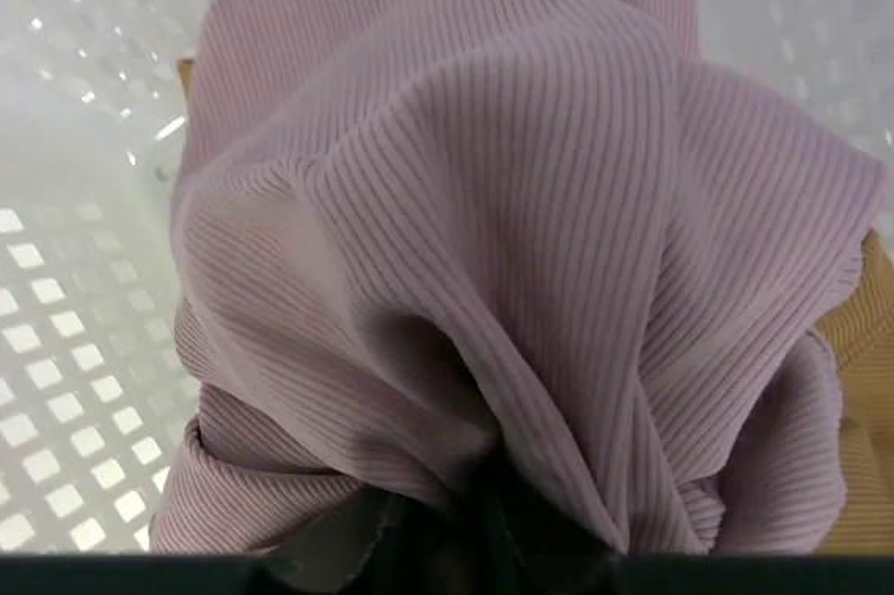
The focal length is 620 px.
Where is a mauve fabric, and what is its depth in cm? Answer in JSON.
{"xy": [479, 217], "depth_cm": 9.8}
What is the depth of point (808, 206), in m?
0.104
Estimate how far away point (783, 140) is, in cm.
10.4
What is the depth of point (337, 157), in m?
0.096
